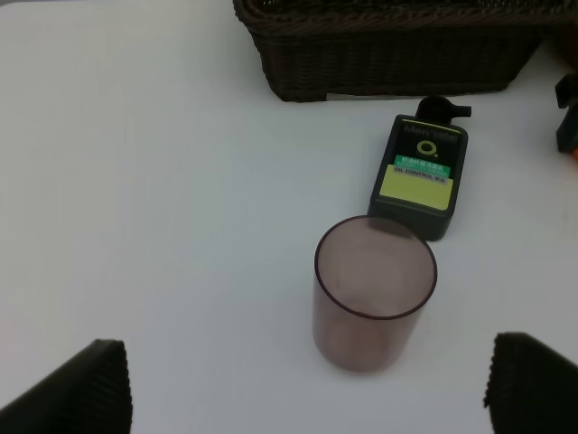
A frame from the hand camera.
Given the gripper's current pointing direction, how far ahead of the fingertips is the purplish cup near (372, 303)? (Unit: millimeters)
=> 234
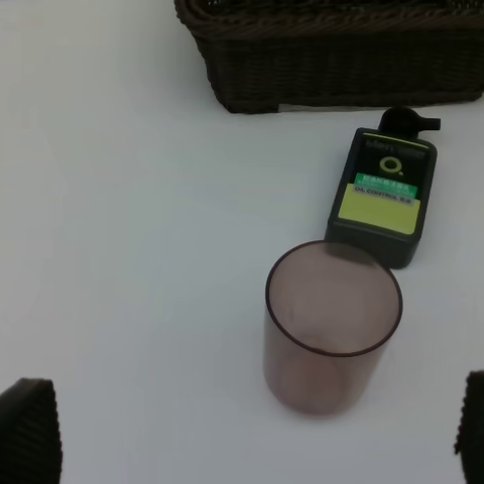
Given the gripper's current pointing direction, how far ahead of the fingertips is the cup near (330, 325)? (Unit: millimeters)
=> 228
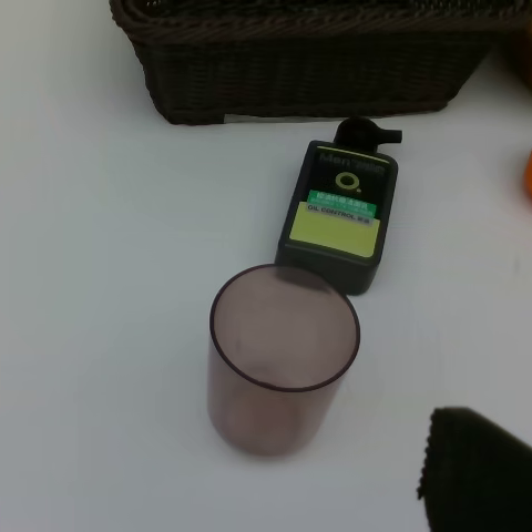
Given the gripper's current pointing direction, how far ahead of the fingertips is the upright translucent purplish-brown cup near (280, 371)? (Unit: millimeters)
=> 234
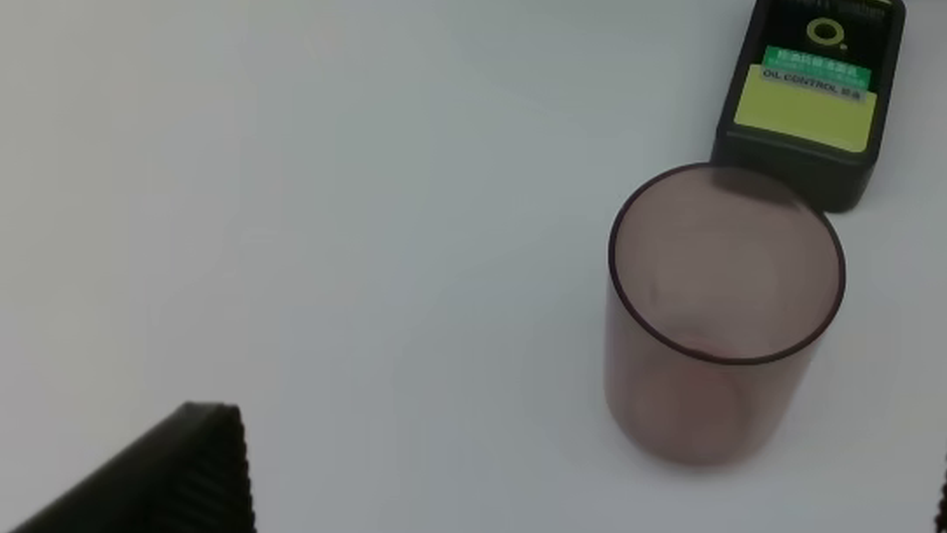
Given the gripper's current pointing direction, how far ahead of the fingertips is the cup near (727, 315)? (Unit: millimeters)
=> 228
